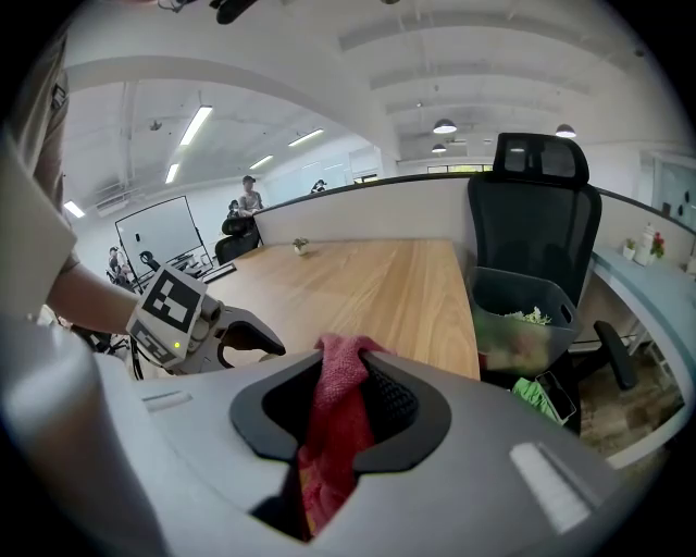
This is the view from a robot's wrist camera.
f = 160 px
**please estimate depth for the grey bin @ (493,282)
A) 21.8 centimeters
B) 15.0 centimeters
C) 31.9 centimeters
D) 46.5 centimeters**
D

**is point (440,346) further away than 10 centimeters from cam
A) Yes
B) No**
A

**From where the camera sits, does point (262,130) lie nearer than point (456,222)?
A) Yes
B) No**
B

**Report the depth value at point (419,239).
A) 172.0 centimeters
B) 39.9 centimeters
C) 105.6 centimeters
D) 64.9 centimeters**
D

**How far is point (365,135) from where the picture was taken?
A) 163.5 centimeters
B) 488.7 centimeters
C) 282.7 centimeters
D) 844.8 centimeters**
C

